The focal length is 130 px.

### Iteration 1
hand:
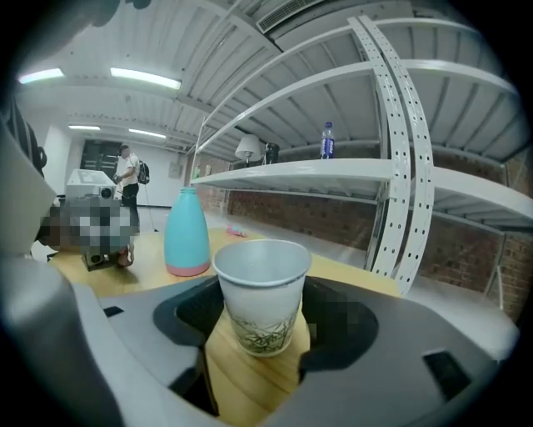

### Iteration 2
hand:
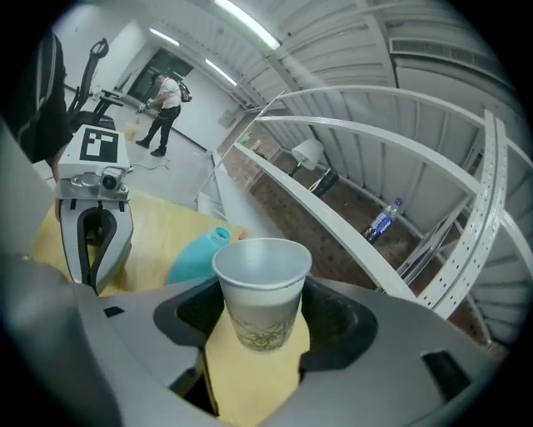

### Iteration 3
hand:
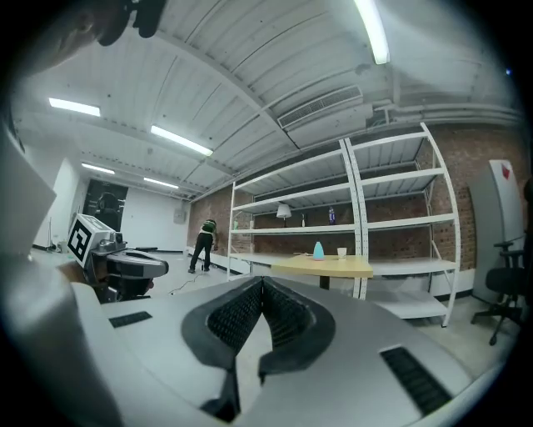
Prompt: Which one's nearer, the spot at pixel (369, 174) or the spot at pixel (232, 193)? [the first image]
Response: the spot at pixel (369, 174)

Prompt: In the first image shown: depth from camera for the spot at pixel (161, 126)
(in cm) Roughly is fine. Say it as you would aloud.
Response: two hundred eighty-nine centimetres

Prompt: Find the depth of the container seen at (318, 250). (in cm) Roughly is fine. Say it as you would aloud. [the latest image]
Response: eighty-eight centimetres

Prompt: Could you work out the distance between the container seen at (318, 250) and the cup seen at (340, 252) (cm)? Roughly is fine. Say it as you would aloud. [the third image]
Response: seventeen centimetres

